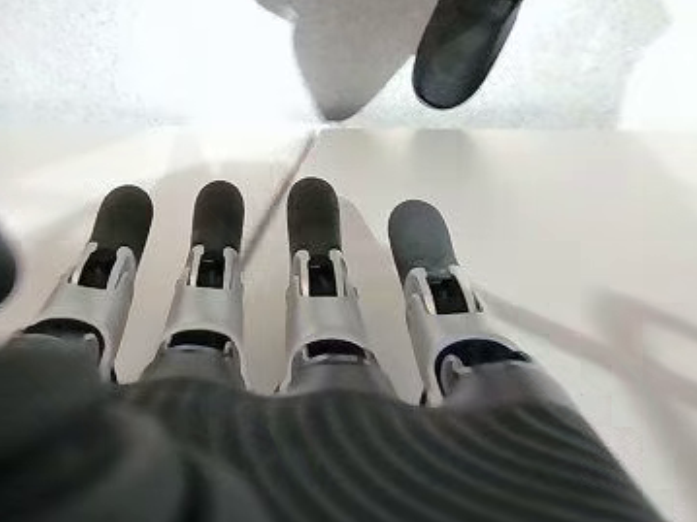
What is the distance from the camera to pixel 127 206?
11.8 cm

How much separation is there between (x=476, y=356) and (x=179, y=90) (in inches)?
18.44

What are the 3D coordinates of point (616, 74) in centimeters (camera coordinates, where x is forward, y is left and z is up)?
(49.9, -20.5, 14.8)

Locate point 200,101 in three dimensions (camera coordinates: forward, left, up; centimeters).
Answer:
(49.7, 13.1, 14.3)

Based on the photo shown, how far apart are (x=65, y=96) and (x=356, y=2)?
27.6 centimetres

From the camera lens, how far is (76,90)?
490 mm

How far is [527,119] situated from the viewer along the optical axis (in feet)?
1.682

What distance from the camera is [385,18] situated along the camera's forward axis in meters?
0.481

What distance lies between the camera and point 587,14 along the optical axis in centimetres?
48.5

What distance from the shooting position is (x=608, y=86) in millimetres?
502

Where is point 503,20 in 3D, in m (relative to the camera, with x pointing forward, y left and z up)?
(0.463, -0.116, 0.184)

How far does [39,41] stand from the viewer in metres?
0.475

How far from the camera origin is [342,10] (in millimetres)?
478

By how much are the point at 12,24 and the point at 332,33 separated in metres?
0.295

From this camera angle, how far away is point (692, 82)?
0.500 metres
